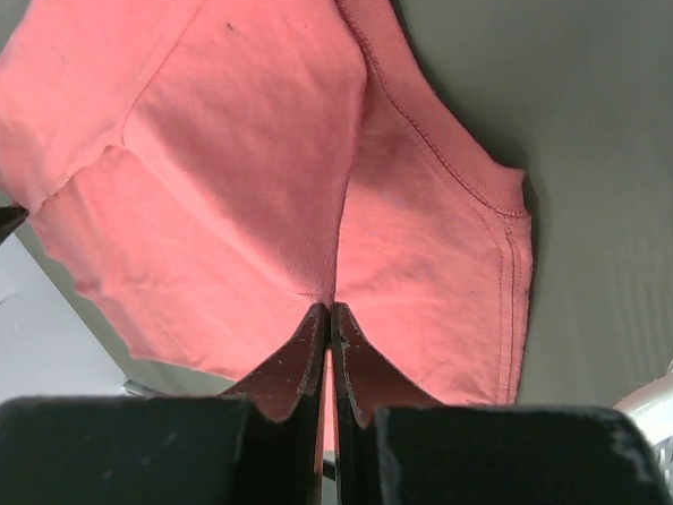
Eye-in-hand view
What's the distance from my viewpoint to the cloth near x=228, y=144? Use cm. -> about 25.3 cm
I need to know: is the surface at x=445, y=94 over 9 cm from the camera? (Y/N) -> Y
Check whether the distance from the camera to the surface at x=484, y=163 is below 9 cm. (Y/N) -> N
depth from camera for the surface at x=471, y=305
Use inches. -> about 9.0 in
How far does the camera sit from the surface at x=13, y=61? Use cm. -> about 34.8 cm
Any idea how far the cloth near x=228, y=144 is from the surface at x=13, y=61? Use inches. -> about 9.2 in
